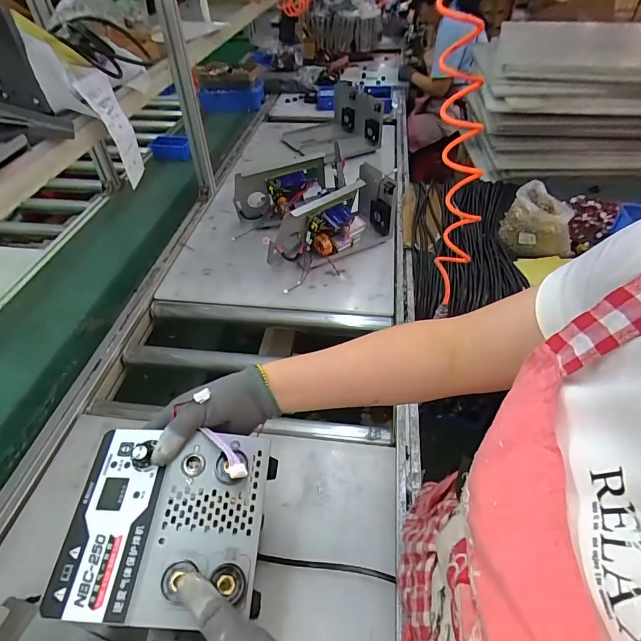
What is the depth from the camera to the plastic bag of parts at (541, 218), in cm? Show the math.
Opposite edges: (536, 179), (536, 257)
True size across the view ~ 20.6 cm
Apparent size = 257 - 179 = 78 px
Focal length ~ 410 px
Depth = focal length * true size / apparent size = 410 * 20.6 / 78 = 108.3 cm
